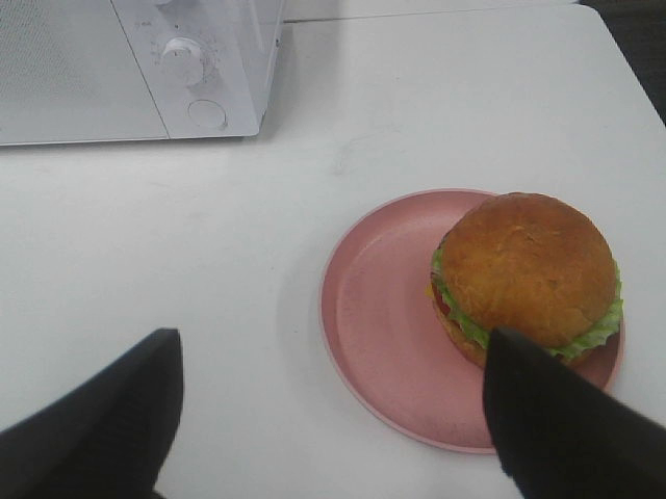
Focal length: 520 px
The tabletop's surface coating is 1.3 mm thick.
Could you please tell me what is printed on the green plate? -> The plate is pink and looks plain.
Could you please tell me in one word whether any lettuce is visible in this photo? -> Yes
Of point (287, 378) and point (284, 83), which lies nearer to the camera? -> point (287, 378)
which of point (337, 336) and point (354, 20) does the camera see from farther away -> point (354, 20)
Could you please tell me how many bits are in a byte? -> Eight bits
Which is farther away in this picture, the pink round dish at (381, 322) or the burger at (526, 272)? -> pink round dish
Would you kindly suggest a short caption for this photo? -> Burger on a pink plate
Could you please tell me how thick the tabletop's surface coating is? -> The tabletop's surface coating is 1.3 mm thick.
